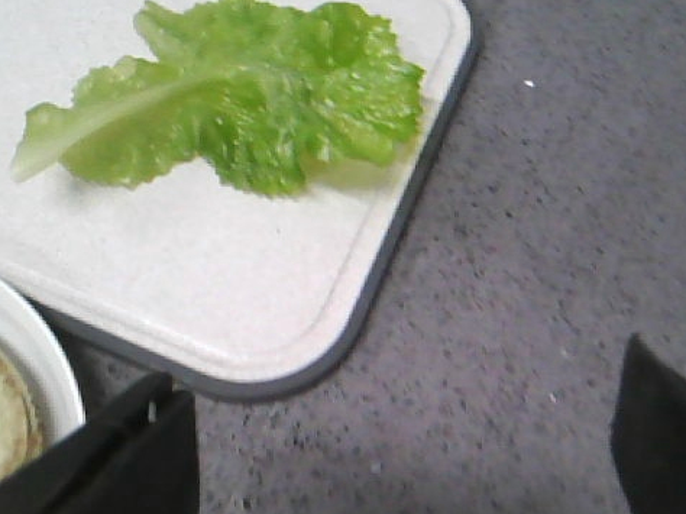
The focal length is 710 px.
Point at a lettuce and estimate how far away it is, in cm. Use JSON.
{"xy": [262, 89], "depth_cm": 29.5}
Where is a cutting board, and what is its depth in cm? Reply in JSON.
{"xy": [239, 291], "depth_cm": 26.8}
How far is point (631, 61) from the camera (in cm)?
38.3
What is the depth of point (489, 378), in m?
0.27
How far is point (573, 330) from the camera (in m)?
0.29
